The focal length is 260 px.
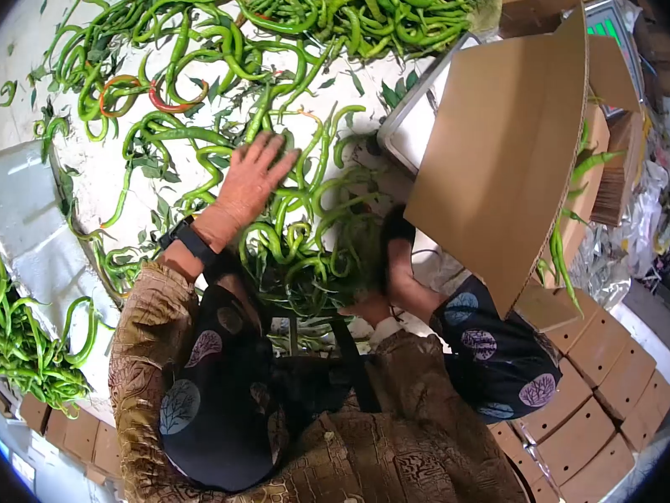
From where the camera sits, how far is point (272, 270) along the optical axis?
1.862ft

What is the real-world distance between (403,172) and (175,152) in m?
0.485

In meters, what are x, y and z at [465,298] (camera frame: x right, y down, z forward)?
(0.240, 0.089, 0.427)

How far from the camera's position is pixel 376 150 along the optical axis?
19.37 inches

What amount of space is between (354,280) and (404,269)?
116 mm

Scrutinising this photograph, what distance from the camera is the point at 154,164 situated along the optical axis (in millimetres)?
391

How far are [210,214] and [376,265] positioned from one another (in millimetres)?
380

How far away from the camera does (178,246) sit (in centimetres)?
29.0

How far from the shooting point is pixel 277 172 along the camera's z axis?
388mm

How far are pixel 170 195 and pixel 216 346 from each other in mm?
351

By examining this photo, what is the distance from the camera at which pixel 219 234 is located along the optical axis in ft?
1.060

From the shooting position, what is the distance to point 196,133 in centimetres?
37.1

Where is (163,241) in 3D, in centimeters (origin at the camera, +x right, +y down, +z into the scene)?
(-25.3, -1.2, 32.1)

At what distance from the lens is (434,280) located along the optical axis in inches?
27.19

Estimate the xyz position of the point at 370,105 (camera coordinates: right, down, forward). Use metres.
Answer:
(0.071, -0.287, 0.446)

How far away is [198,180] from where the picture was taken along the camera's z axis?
1.432 feet
